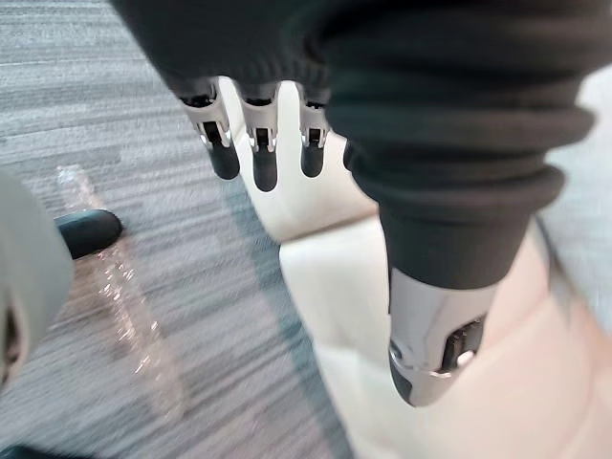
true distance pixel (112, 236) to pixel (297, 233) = 33.0cm
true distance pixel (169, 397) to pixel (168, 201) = 36.5cm
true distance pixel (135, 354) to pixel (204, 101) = 54.3cm
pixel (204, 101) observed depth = 11.9cm
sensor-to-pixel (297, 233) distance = 46.7cm
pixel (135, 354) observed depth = 51.2cm
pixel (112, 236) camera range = 51.1cm
